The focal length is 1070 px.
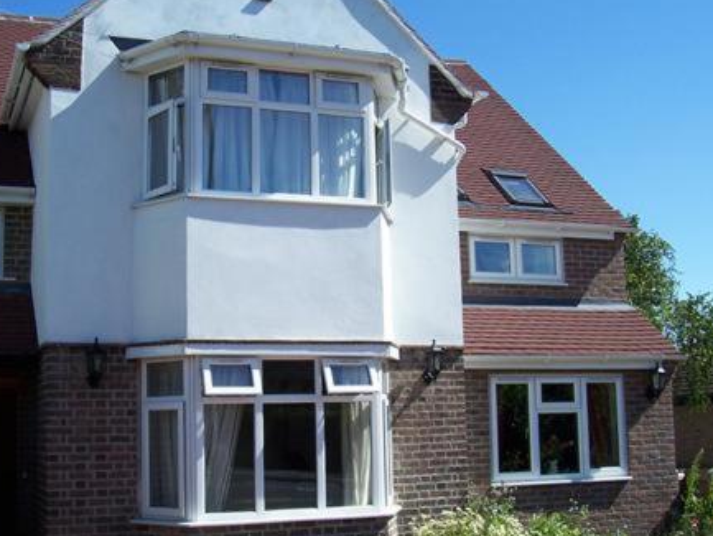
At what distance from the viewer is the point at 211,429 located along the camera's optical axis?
40.2ft

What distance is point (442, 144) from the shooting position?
14.7 m

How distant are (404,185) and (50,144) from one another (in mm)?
4642

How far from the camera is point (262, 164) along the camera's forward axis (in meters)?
12.9

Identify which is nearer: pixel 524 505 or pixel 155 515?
pixel 155 515

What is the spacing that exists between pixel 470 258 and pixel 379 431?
14.1 feet

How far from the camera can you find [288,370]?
1272 centimetres

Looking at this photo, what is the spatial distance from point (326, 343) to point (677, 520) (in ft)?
22.8

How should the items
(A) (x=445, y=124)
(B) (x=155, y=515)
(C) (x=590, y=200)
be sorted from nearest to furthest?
1. (B) (x=155, y=515)
2. (A) (x=445, y=124)
3. (C) (x=590, y=200)

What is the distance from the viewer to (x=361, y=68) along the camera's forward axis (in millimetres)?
13392

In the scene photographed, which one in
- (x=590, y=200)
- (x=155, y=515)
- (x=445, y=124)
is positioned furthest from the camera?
(x=590, y=200)

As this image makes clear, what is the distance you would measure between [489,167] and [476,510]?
21.2 ft

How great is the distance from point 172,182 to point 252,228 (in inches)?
43.6

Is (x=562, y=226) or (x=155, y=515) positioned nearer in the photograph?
(x=155, y=515)

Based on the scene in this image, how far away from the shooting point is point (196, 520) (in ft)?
39.2

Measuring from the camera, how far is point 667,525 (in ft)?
54.0

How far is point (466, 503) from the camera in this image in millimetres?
14144

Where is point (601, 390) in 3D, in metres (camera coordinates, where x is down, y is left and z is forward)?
(1.86, -3.75, 16.49)

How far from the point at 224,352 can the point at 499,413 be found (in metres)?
5.08

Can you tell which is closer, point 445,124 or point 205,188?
point 205,188

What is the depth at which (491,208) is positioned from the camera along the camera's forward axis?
55.1 ft

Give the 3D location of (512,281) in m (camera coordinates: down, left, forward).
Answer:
(0.21, -2.44, 16.83)

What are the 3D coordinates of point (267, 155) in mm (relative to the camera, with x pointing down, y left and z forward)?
(-1359, 1080, 12978)
